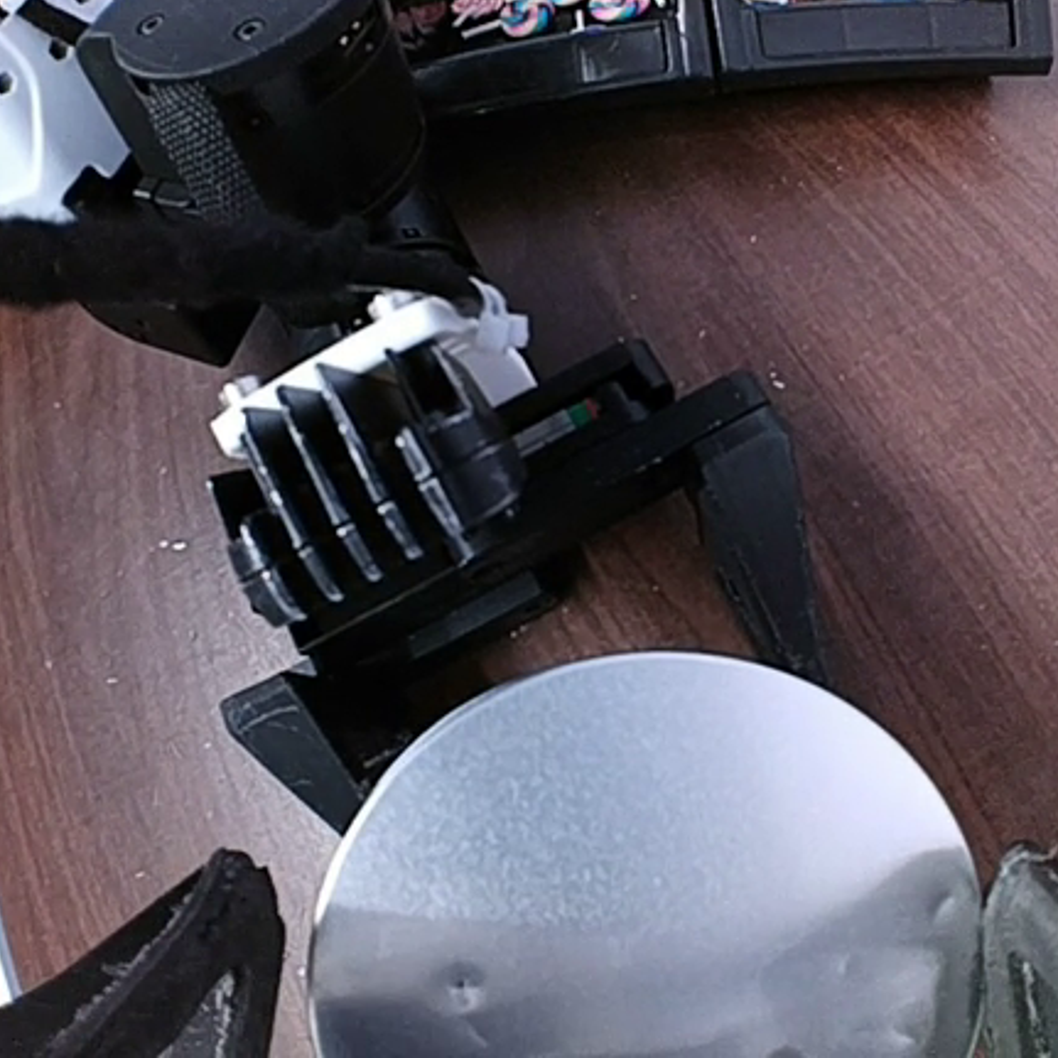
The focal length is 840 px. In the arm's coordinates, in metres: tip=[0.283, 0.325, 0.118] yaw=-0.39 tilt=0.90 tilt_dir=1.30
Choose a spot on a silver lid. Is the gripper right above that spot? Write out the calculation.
Silver lid: pixel (641, 855)
Going straight down, the gripper lands at: (626, 909)
Gap right in the picture: about 0.003 m
Gap up in the picture: about 0.007 m
Picture right, in the arm's axes = (cos(yaw), sin(yaw)) = (cos(-0.39), sin(-0.39)) = (0.925, -0.380)
Picture up, in the arm's axes = (-sin(yaw), cos(yaw)) = (0.380, 0.925)
Move = gap right * picture right + gap up * picture up = 0.003 * (0.925, -0.380) + 0.007 * (0.380, 0.925) = (0.005, 0.005) m
New position = tip + move = (0.283, 0.325) + (0.005, 0.005) = (0.288, 0.330) m
Distance to move = sqrt(0.005^2 + 0.005^2) = 0.007 m
Lined up (within 0.02 m)? 0.007 < 0.02, so yes
